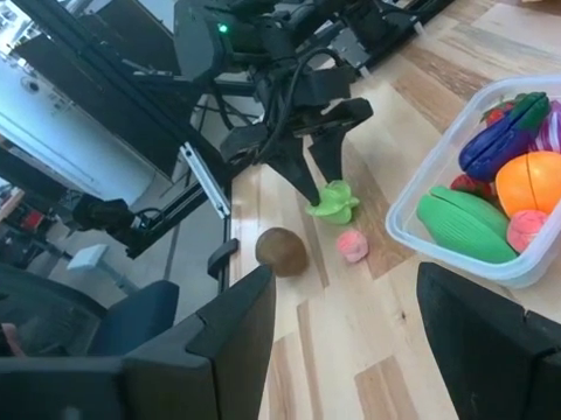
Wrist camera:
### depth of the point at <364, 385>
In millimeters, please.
Approximately 284 mm.

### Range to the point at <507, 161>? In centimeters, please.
26 cm.

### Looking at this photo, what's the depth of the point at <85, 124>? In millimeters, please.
That's 3882 mm.

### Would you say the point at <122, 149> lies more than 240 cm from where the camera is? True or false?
true

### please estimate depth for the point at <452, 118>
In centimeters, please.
Its depth is about 41 cm.

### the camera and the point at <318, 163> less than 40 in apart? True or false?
true

